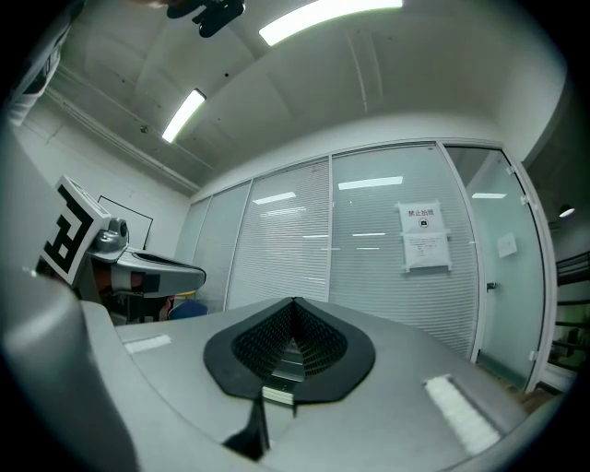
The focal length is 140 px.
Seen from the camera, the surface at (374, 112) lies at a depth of 124 cm.
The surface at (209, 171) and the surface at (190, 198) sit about 83 cm from each other.
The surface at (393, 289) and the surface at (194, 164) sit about 437 cm from each other.
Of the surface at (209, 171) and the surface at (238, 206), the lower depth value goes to the surface at (238, 206).
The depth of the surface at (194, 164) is 286 cm.
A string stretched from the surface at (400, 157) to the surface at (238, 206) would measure 189 cm.
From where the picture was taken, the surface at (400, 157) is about 97 cm away.
